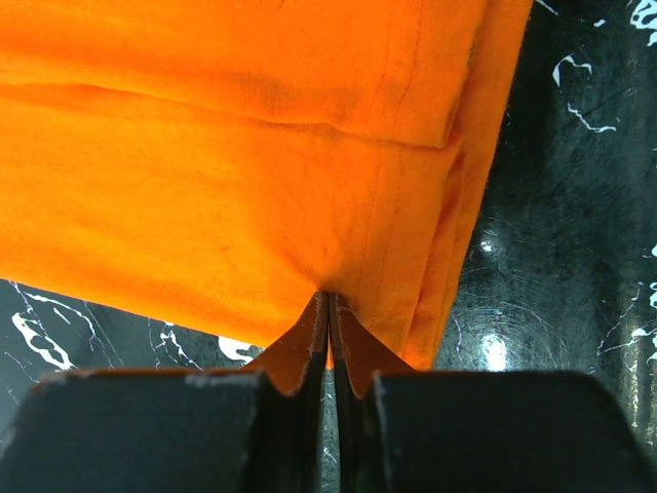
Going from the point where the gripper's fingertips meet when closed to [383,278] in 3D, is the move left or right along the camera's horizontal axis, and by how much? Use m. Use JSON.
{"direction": "right", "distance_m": 0.019}

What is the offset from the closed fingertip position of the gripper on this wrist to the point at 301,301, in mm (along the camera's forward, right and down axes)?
(5, -10, 0)

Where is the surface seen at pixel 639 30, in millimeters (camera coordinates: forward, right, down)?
(91, 70, -50)

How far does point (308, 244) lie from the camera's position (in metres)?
0.142

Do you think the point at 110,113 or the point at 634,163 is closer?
the point at 634,163

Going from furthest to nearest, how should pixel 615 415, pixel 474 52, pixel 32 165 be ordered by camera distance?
pixel 32 165, pixel 474 52, pixel 615 415

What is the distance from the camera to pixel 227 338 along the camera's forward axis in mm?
171

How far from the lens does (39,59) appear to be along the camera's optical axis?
0.130 m

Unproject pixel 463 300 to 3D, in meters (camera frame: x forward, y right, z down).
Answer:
(0.138, 0.045, 0.017)

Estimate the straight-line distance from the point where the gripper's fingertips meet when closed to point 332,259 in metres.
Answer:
0.018

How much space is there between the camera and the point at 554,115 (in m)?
0.103

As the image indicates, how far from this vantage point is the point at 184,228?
0.499 feet

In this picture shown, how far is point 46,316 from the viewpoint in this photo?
210 millimetres

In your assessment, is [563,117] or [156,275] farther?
[156,275]

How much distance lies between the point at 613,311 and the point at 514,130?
0.067 meters

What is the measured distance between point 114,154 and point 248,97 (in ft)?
0.198

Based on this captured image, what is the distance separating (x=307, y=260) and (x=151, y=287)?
0.072 m

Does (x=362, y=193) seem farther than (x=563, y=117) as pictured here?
Yes

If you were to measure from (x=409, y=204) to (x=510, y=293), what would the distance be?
0.046 metres

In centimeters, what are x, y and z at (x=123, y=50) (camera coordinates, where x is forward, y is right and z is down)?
(12.4, -6.5, -6.2)

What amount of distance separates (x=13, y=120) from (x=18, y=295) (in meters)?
0.103

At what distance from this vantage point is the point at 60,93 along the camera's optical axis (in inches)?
5.44

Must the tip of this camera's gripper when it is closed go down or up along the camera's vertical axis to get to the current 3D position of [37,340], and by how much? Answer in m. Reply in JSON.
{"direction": "down", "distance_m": 0.031}

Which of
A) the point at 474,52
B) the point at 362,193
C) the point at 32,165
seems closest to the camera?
the point at 474,52

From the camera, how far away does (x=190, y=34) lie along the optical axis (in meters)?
0.117

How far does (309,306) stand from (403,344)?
0.138 ft

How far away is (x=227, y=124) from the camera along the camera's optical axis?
128 millimetres
